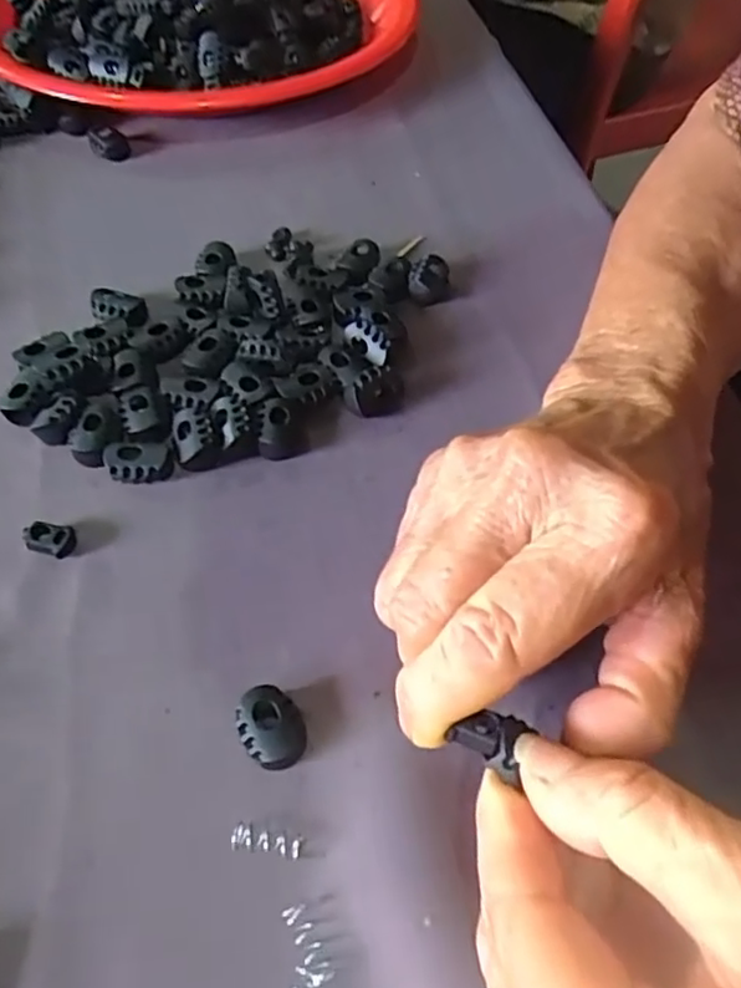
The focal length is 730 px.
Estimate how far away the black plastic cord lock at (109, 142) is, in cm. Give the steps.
Endpoints: (89, 144), (130, 144)
Real size ≈ 2.1 cm
Size in pixels = 130 - 89 = 41 px
Depth = focal length × real size / size in pixels = 730 × 2.1 / 41 = 37.4 cm
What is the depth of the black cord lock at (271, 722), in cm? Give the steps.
Endpoints: (271, 684), (271, 770)
Real size ≈ 2.4 cm
Size in pixels = 770 - 684 = 86 px
Depth = focal length × real size / size in pixels = 730 × 2.4 / 86 = 20.4 cm
